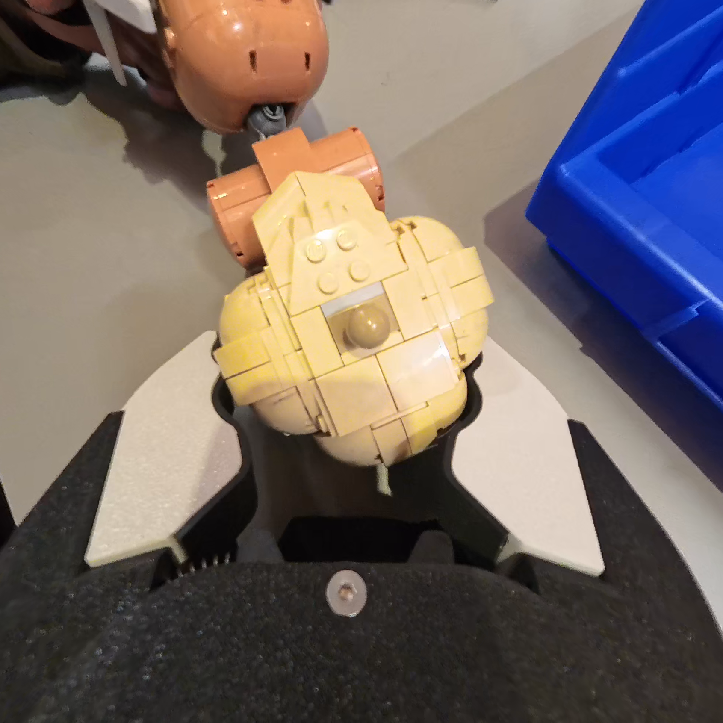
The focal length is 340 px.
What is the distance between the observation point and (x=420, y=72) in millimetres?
202

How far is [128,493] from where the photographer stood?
0.066 metres

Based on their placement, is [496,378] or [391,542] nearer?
[496,378]

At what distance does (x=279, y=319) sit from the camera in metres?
0.087

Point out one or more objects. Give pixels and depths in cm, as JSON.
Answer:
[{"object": "pale yellow-tan lego ball", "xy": [354, 341], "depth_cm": 8.3}, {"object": "grey joint", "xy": [267, 117], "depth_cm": 11.5}, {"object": "table", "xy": [70, 252], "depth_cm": 18.4}]

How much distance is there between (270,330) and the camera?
86mm

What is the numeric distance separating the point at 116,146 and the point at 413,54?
0.191m

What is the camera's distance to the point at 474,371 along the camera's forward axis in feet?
0.345

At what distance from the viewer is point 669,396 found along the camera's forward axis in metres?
0.148

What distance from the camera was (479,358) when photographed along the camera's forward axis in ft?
0.364

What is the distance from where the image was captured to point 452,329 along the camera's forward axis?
92 mm

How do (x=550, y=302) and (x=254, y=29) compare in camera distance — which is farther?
(x=550, y=302)

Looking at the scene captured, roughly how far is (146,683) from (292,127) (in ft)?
0.770

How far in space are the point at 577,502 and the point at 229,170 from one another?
219mm

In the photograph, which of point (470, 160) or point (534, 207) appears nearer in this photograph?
point (534, 207)

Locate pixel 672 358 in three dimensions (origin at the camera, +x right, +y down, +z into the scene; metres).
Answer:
(0.107, -0.002, 0.124)

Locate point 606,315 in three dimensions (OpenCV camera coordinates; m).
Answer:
(0.109, -0.021, 0.158)

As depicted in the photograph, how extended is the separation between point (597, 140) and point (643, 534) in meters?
0.122
